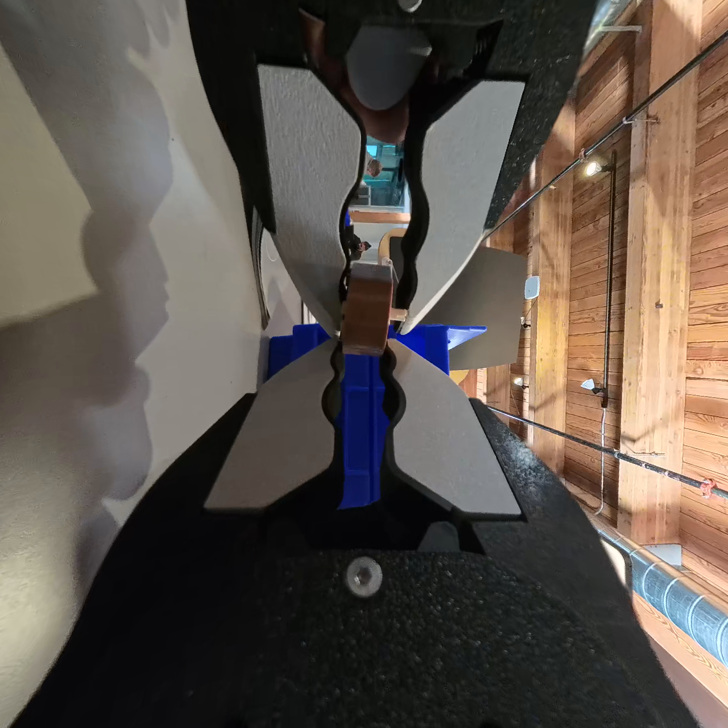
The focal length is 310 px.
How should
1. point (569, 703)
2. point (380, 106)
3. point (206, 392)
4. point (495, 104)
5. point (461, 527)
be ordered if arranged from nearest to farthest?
point (569, 703)
point (461, 527)
point (495, 104)
point (380, 106)
point (206, 392)

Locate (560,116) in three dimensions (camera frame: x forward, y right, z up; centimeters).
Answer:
(341.9, 220.1, 277.4)

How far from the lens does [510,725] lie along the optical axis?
3.7 cm

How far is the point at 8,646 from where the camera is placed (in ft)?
0.238

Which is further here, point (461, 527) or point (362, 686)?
point (461, 527)

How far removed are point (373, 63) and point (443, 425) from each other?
0.110m

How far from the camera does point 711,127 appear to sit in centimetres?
214.1

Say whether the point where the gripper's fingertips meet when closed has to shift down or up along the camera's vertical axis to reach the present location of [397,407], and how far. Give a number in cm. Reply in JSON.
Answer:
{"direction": "down", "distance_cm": 2.2}

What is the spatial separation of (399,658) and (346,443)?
238mm

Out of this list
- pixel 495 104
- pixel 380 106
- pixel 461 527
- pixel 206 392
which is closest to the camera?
pixel 461 527

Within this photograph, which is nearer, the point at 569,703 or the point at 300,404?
the point at 569,703

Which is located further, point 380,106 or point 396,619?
point 380,106

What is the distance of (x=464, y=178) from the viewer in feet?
0.313

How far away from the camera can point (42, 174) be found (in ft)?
0.262

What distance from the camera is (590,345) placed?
10.509 feet

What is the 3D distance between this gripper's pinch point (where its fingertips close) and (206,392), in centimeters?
9.6

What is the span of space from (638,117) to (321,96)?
3459 millimetres

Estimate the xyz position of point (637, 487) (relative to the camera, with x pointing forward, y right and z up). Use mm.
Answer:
(2349, 2101, -952)

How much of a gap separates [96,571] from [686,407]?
3.350 meters

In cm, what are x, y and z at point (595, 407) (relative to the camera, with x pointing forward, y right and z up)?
(315.4, 238.6, -44.4)

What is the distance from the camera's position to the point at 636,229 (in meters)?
2.314

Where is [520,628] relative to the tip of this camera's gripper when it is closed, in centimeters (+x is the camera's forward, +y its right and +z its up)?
(-10.0, 2.3, -4.7)

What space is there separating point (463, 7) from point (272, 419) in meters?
0.107

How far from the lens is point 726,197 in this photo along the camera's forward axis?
2058 millimetres

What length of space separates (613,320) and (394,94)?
12.186 ft

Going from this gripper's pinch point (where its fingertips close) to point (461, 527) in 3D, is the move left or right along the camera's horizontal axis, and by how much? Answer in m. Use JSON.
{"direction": "right", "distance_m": 0.021}

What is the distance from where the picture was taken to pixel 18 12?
7.4 cm
